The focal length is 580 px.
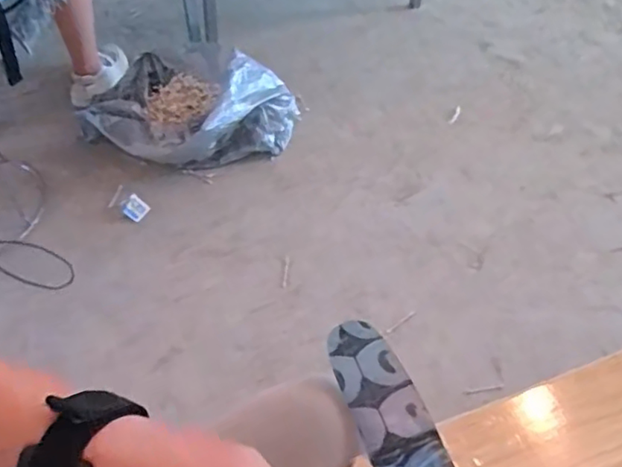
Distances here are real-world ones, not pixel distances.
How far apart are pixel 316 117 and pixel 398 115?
0.745 feet

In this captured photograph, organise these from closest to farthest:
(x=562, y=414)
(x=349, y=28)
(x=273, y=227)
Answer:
(x=562, y=414) → (x=273, y=227) → (x=349, y=28)

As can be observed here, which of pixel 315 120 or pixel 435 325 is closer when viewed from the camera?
pixel 435 325

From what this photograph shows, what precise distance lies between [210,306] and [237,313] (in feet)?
0.193

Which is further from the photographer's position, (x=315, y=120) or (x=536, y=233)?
(x=315, y=120)

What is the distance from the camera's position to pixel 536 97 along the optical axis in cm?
162.6

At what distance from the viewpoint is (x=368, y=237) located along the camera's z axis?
1.301 m

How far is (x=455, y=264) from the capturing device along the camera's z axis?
1242 millimetres

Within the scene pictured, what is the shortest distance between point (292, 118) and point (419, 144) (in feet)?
1.104

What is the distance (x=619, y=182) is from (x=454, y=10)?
82.4 centimetres

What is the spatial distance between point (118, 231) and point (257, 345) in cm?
41.7

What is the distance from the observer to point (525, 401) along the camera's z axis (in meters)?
0.496

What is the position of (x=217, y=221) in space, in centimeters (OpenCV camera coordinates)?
(-20.9, -2.7, 129.6)

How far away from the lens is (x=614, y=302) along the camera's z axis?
119.2cm

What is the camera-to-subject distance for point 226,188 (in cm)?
137.8

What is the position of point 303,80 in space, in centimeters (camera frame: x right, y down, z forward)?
(-2.1, -43.1, 162.3)

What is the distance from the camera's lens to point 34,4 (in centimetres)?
117.1

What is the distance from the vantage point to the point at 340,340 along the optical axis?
0.519 metres

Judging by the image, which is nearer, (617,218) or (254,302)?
(254,302)

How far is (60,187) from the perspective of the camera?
52.87 inches

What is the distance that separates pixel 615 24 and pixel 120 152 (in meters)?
1.575

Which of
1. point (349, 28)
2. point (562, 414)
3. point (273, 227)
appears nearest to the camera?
point (562, 414)

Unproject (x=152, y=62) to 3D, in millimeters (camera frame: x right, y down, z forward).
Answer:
(-411, -442, 1498)
